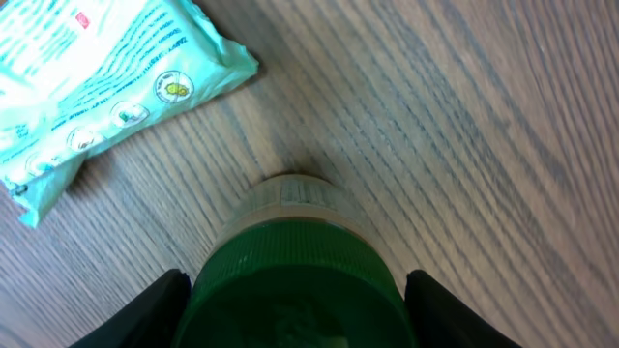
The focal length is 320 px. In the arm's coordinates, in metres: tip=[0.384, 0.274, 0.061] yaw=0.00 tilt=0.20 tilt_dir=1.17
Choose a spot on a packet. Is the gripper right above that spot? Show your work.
Packet: pixel (112, 63)
Where the gripper would land: (306, 287)
Offset right in the image ≈ -0.068 m
Offset up in the image ≈ 0.068 m
Image right, in the arm's axes = (cos(yaw), sin(yaw)) = (cos(0.00), sin(0.00)) = (1.000, 0.000)
Image up, in the arm's axes = (-sin(yaw), cos(yaw)) = (0.000, 1.000)
Move = offset right × image right + offset up × image up = -0.068 × (1.000, 0.000) + 0.068 × (0.000, 1.000) = (-0.068, 0.068) m
Target = tip + move = (0.384, 0.274) + (-0.068, 0.068) = (0.316, 0.342) m
Distance to move = √((-0.068)² + 0.068²) = 0.096 m
Lined up (within 0.02 m)? 0.096 ≥ 0.02, so no
